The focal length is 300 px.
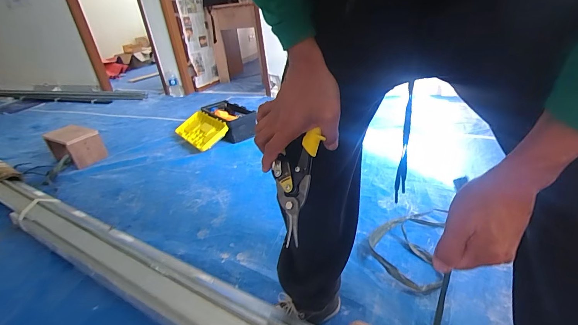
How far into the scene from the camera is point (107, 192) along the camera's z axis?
135.7 centimetres

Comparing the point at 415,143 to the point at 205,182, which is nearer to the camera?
the point at 205,182

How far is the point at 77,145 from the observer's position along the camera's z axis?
1543mm

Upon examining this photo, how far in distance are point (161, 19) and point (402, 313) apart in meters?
2.55

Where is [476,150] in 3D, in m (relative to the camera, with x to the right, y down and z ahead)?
(0.883, -0.057, 1.390)

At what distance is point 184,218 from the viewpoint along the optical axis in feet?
3.77

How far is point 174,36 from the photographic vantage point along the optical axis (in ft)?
8.09

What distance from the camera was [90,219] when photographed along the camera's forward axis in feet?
3.40

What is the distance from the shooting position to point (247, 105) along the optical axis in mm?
2361

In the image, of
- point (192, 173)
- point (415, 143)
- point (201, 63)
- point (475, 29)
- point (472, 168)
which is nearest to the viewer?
point (475, 29)

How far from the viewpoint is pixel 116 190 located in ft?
4.49

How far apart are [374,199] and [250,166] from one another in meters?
0.62

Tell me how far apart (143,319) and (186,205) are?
49.7 cm

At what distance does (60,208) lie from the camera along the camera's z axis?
3.660ft

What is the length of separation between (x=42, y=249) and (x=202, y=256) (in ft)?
2.04

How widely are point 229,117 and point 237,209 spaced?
2.667 ft

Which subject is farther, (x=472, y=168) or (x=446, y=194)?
(x=472, y=168)

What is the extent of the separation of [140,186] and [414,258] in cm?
117.7

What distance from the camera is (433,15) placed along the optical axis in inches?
15.19

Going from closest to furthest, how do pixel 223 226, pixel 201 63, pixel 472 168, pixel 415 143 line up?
pixel 223 226
pixel 472 168
pixel 415 143
pixel 201 63

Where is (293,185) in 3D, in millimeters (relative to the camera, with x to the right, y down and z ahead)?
(7, 33, 431)

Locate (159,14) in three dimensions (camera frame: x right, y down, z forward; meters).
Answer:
(-1.014, -1.160, 2.322)

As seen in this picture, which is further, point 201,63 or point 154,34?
point 201,63
